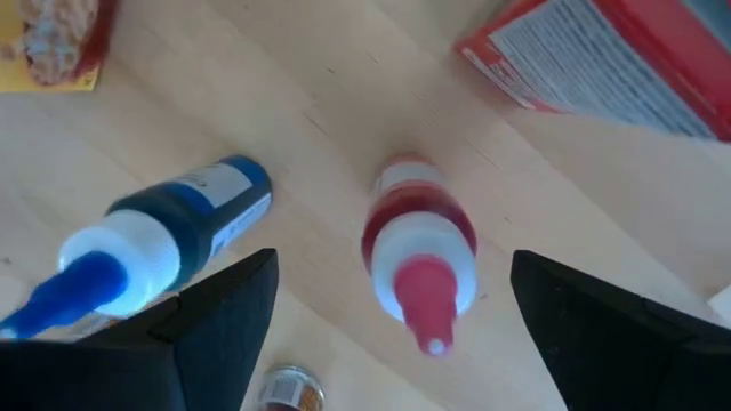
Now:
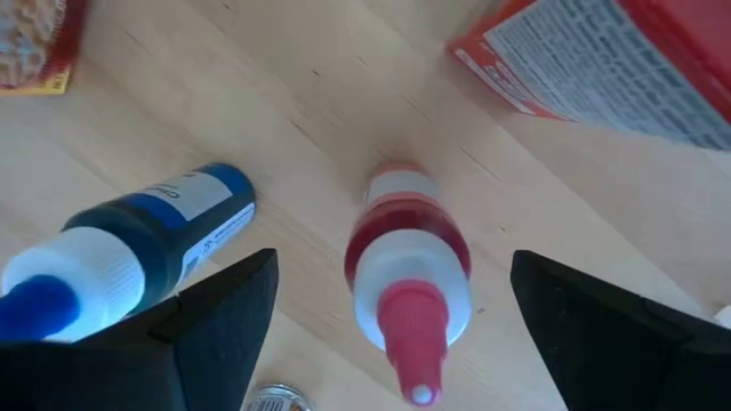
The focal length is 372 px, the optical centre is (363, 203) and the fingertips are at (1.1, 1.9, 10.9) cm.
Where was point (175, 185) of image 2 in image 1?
[202, 175]
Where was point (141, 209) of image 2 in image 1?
[175, 195]
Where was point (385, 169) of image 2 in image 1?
[396, 161]
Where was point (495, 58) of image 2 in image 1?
[499, 57]
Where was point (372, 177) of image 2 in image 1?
[384, 168]
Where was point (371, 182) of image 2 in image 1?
[383, 172]
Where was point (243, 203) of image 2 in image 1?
[262, 193]
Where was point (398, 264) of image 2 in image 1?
[413, 241]
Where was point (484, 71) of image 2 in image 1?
[489, 69]
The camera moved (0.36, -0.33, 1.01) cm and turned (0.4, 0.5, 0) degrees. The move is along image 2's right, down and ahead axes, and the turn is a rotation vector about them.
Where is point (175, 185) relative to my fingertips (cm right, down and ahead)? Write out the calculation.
Match in image 1: (202, 175)
Lens distortion: small
With the camera's turn undone = (202, 175) rotated by (-0.4, -0.5, 0) degrees = (198, 178)
Parallax in x = 198 − 175 = 23 px
Pixels from centre = 198 − 363 = -165 px
Depth = (focal length × move right − pixels from centre × move ahead) ÷ parallax = (372 × 0.36 − (-165) × 1.01) ÷ 23 = (133.92 − (-166.65)) ÷ 23 = 300.57 ÷ 23 = 13.1 cm
Right of the camera = (x − centre x) × depth ÷ focal length = (175 − 363) × 13.1 ÷ 372 = -6.6 cm
Down from the camera = (y − centre y) × depth ÷ focal length = (185 − 203) × 13.1 ÷ 372 = -0.6 cm
From the fingertips = (right, down, depth) − fingertips = (-6.6, -0.6, 13.1) − (1.1, 1.9, 10.9) = (-7.7, -2.5, 2.2) cm
Between the fingers? no
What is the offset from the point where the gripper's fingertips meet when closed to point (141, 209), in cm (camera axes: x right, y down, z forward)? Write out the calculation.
Match in image 1: (175, 195)
Lens distortion: small
With the camera's turn undone = (175, 195) rotated by (-0.4, -0.5, 0) degrees = (171, 198)
Parallax in x = 171 − 141 = 30 px
Pixels from centre = 171 − 363 = -192 px
Depth = (focal length × move right − pixels from centre × move ahead) ÷ parallax = (372 × 0.36 − (-192) × 1.01) ÷ 30 = (133.92 − (-193.92)) ÷ 30 = 327.84 ÷ 30 = 10.9 cm
Right of the camera = (x − centre x) × depth ÷ focal length = (141 − 363) × 10.9 ÷ 372 = -6.5 cm
Down from the camera = (y − centre y) × depth ÷ focal length = (209 − 203) × 10.9 ÷ 372 = 0.2 cm
From the fingertips = (right, down, depth) − fingertips = (-6.5, 0.2, 10.9) − (1.1, 1.9, 10.9) = (-7.6, -1.7, 0.0) cm
Between the fingers? no
